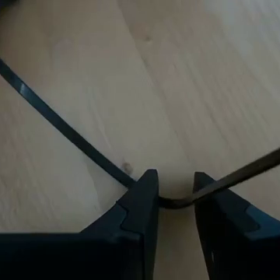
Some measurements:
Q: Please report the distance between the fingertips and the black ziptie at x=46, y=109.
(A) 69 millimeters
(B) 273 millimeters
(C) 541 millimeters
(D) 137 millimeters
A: A
